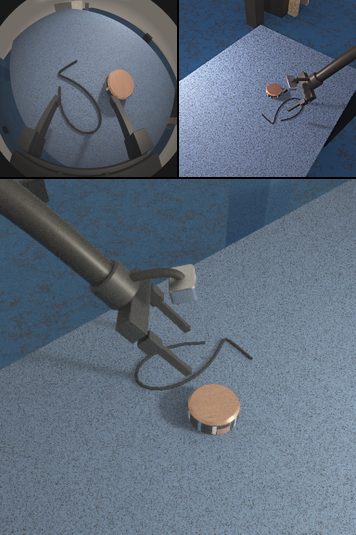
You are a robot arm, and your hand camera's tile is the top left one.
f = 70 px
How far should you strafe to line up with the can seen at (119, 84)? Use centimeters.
right: 8.6 cm
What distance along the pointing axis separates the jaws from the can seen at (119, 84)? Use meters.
0.041 m
